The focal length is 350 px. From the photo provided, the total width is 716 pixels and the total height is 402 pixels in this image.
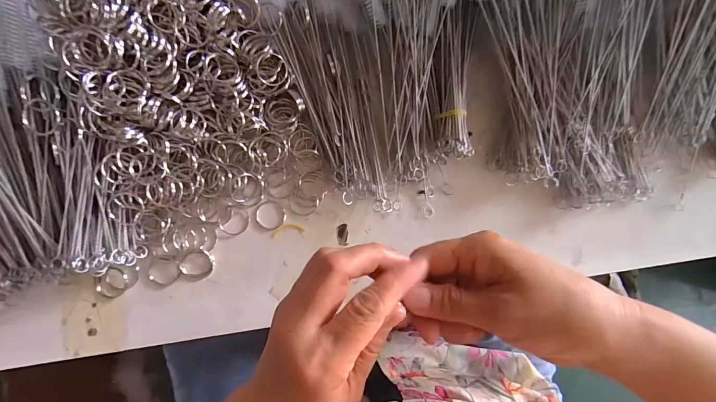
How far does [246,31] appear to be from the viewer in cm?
27.4

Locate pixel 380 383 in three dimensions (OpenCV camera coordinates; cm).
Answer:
(1.9, 15.0, 28.6)

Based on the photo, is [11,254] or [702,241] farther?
[702,241]

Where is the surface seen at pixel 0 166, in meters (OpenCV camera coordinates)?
(-0.256, -0.025, 0.249)

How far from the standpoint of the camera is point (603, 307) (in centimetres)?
17.4

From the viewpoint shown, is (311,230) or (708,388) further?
(311,230)

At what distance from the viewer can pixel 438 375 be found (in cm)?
28.8

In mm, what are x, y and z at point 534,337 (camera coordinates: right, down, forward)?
(88, 68, 173)

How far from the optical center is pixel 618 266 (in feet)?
1.058

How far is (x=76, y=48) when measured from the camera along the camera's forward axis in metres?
0.237

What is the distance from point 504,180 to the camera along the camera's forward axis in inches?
12.17

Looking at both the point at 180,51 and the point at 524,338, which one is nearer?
the point at 524,338

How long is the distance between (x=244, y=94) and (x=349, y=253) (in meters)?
0.163

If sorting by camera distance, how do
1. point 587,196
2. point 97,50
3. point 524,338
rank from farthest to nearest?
point 587,196 > point 97,50 > point 524,338

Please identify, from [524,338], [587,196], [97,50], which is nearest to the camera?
[524,338]

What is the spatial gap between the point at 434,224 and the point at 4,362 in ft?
1.164

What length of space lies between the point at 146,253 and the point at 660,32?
1.433ft

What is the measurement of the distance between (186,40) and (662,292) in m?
1.415

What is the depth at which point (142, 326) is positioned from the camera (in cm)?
27.4

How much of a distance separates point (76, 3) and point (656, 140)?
18.44 inches

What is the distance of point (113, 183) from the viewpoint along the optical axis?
0.258m

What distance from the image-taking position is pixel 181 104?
0.266 m

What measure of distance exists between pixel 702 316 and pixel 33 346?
1.576 metres
